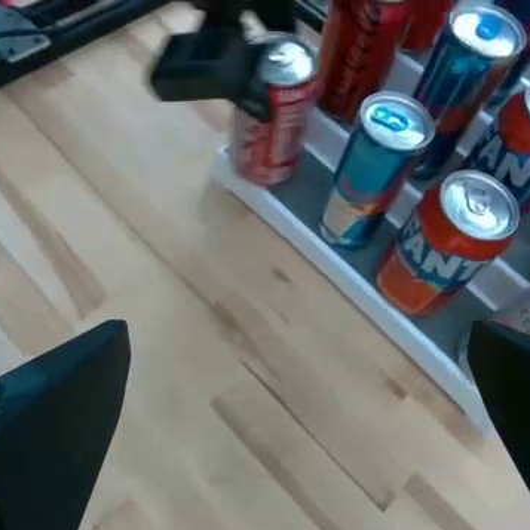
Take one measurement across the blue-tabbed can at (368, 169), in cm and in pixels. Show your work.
True span ~ 4.7 cm
Opposite edges: (342, 159), (402, 183)
Apparent span = sqrt((402 - 342)**2 + (183 - 159)**2) = 65 px
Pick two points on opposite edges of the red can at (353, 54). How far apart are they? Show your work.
True span ~ 6.1 cm
Opposite edges: (320, 45), (390, 65)
Apparent span = sqrt((390 - 320)**2 + (65 - 45)**2) = 73 px
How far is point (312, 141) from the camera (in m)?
0.471
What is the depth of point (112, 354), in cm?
9.5
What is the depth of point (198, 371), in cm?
40.9
